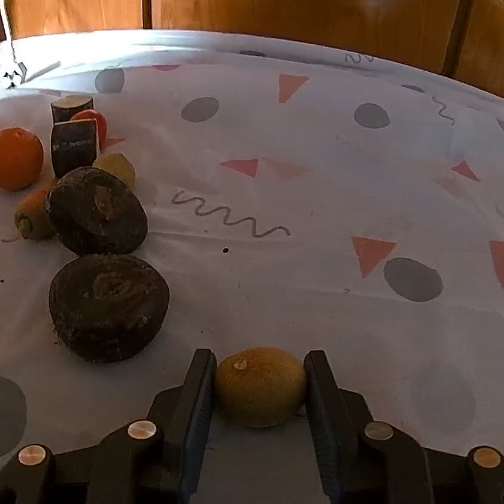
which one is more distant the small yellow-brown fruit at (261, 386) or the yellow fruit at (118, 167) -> the yellow fruit
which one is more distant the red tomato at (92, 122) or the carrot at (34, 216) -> the red tomato
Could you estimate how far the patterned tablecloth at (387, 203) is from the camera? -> 21.0 cm
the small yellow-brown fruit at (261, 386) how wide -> 2.7 cm
